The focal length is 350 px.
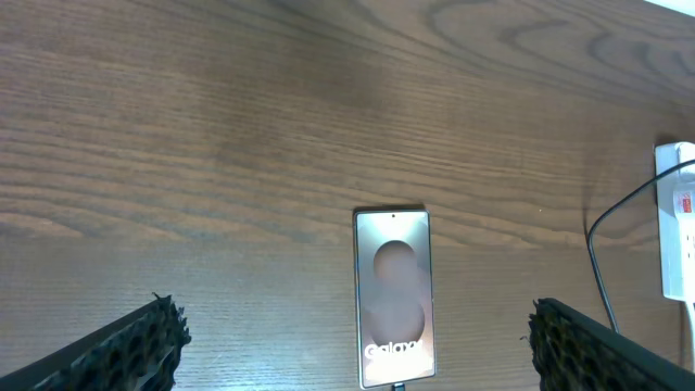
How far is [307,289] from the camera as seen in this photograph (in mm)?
317

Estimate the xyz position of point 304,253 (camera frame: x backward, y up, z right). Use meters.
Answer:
(-0.319, -0.052, -0.042)

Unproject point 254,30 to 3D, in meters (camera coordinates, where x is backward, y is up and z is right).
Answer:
(-0.320, 0.150, -0.088)

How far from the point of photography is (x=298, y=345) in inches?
12.24

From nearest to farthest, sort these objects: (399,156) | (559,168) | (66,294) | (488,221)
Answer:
1. (66,294)
2. (399,156)
3. (488,221)
4. (559,168)

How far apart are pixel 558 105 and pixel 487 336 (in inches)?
11.26

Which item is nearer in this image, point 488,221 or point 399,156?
point 399,156

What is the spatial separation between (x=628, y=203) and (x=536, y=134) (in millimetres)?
166

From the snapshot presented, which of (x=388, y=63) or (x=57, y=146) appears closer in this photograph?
(x=57, y=146)

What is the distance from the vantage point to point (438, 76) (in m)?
0.377

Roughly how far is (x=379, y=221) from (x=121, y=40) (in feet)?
0.873

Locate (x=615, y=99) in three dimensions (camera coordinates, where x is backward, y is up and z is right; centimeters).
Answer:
(-45.9, 12.7, 34.8)

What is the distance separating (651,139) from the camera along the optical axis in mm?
474

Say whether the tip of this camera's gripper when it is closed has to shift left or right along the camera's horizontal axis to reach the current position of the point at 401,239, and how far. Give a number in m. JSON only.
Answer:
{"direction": "right", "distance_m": 0.049}

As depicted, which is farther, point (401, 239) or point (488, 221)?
point (488, 221)

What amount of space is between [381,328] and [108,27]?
347 mm

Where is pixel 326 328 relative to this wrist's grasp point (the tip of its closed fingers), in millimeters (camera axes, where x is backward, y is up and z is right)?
(-224, -86, -21)

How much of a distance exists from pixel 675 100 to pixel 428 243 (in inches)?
17.81

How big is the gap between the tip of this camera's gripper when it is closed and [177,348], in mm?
45

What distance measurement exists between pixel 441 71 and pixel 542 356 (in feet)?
1.107

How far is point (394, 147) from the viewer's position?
35.4 cm

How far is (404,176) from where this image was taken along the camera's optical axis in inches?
13.98

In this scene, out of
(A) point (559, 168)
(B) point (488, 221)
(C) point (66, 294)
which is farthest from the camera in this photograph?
(A) point (559, 168)

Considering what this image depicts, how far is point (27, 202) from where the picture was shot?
259mm

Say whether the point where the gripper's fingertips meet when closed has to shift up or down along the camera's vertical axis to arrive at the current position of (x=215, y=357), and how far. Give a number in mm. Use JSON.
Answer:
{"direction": "down", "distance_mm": 100}

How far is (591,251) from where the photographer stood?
424 mm

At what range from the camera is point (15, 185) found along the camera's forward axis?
25.7 cm
